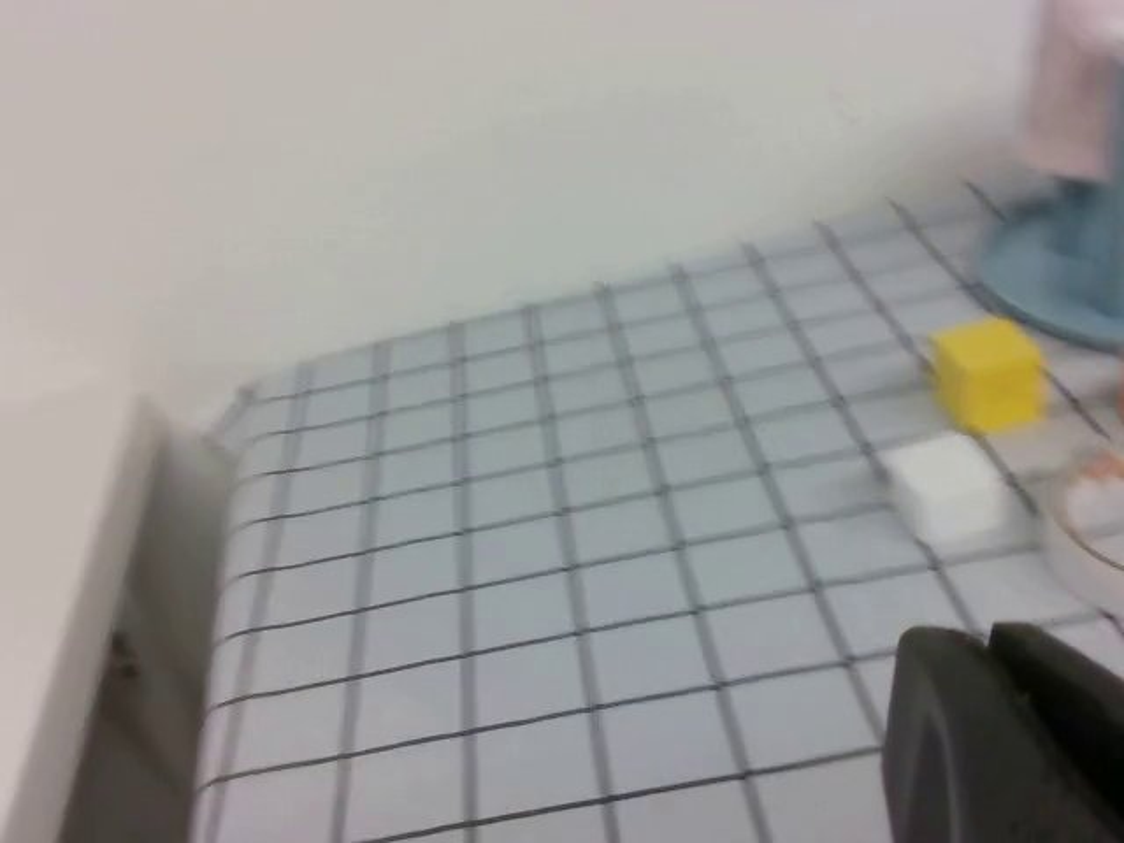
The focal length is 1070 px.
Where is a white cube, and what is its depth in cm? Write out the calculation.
Pixel: (951, 496)
Opposite edges: (895, 505), (999, 473)
Size in the image = √((999 − 895)² + (505 − 473)²) = 109 px
True size ≈ 4.3 cm
Depth = focal length × true size / size in the image = 1070 × 4.3 / 109 = 42.2 cm
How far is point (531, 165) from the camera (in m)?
0.639
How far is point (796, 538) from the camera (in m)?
0.456
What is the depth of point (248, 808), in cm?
38.9
